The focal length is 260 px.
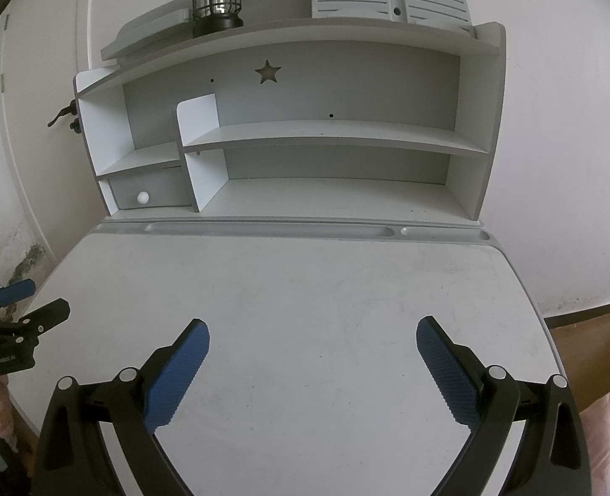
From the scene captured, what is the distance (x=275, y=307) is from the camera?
262 mm

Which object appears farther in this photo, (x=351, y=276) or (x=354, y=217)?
(x=354, y=217)

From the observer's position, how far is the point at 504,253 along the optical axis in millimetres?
300

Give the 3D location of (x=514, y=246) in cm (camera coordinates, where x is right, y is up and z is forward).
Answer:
(63.4, 0.4, 59.7)

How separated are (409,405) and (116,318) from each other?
1.072ft

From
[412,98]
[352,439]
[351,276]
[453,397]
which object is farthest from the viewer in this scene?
[412,98]

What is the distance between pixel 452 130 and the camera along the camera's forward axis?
410 mm

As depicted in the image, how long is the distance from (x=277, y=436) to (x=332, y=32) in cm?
48.1

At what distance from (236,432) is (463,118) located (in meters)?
0.552

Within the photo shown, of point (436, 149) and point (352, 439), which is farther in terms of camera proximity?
point (436, 149)

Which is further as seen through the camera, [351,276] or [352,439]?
[351,276]

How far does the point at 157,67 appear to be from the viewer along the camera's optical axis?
348 mm

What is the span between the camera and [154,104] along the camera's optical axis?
43.8cm

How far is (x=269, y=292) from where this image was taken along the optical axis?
0.915 ft

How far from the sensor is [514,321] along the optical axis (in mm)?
211

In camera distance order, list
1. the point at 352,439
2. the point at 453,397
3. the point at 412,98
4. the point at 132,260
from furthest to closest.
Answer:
the point at 412,98 > the point at 132,260 > the point at 352,439 > the point at 453,397

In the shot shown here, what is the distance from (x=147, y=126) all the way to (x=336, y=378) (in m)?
0.618

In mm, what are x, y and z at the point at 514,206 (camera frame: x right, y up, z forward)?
(564, 113, 523)

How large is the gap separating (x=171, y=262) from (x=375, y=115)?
42.4cm

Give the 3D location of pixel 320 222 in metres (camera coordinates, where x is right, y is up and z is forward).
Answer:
(0.023, 0.038, 0.384)

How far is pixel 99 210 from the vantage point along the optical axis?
0.712 metres

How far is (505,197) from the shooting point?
0.517m

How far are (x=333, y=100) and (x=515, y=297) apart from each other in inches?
16.97
